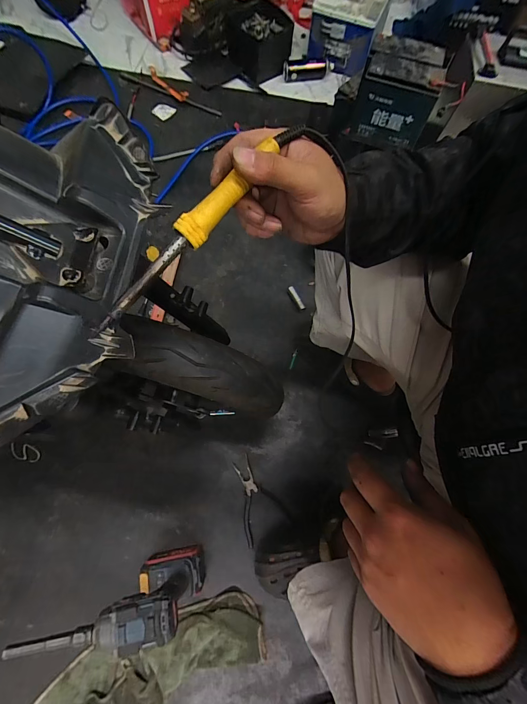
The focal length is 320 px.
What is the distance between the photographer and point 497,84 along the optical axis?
0.754 m

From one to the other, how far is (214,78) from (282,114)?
27.5cm

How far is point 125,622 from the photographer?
1.491 feet

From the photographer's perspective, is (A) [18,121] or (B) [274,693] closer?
(B) [274,693]

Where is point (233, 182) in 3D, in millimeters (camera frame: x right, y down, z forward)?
(-24, -135, 253)

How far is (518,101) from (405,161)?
11.3cm

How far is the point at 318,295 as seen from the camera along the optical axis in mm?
630

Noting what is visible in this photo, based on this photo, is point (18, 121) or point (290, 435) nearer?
point (290, 435)

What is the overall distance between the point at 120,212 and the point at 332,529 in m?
0.674

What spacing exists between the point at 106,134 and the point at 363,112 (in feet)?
2.523

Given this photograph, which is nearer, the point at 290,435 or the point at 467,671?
the point at 467,671

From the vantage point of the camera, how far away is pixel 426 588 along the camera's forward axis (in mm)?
216

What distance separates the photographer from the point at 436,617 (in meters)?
0.207

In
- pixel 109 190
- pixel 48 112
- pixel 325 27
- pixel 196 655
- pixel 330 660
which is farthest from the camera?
pixel 325 27

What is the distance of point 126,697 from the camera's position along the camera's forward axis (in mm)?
618

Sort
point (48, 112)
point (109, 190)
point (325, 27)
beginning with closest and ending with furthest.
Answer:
point (109, 190) < point (48, 112) < point (325, 27)

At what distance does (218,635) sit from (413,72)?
4.278 feet

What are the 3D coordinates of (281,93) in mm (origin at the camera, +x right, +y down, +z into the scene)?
(68, -959, 1174)

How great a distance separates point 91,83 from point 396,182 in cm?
138.1

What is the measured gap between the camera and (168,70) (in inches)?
45.37

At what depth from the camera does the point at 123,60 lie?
1.148 metres

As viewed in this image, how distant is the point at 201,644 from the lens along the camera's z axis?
63.9 centimetres

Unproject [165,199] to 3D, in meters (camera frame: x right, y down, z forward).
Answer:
(-0.315, -0.493, 1.023)
